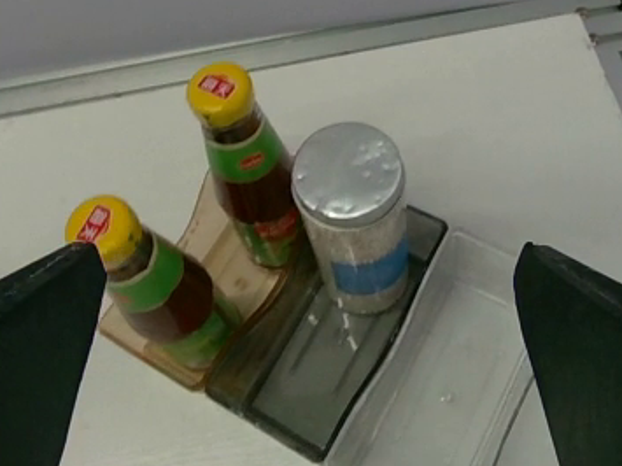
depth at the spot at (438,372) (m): 0.453
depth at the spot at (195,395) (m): 0.467
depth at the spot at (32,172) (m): 0.557
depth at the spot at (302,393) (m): 0.455
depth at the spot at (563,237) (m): 0.478
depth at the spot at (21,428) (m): 0.113
